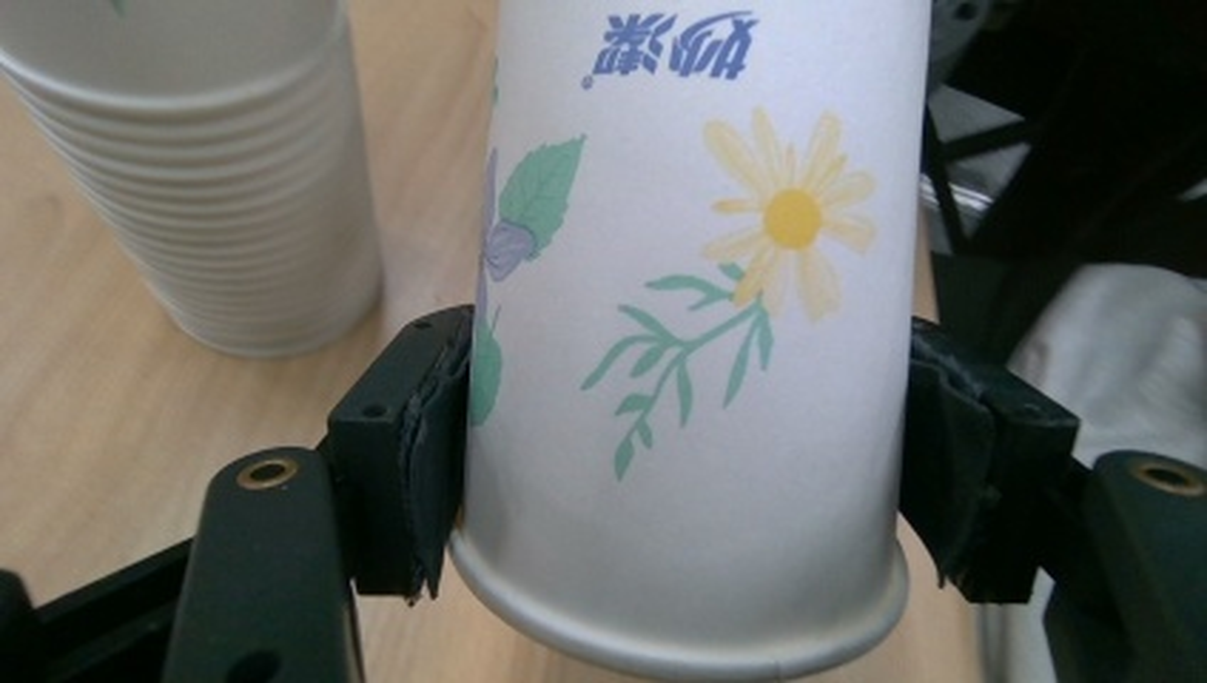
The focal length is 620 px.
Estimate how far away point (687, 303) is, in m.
0.063
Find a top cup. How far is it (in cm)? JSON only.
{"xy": [78, 44], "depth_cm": 11.2}
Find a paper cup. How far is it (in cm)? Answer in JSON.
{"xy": [673, 539], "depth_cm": 6.2}
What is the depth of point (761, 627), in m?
0.063
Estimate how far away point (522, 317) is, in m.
0.069
